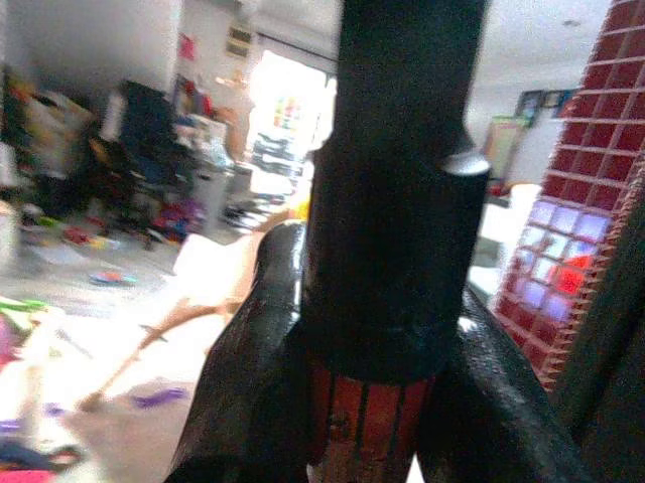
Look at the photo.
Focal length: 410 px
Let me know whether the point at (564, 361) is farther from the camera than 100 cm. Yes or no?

No.

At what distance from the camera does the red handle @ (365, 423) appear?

6.1 cm.

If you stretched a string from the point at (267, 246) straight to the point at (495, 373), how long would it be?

4.7 cm.

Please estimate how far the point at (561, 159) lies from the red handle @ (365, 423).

75.5 cm.

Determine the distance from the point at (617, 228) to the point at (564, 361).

23.6 cm.

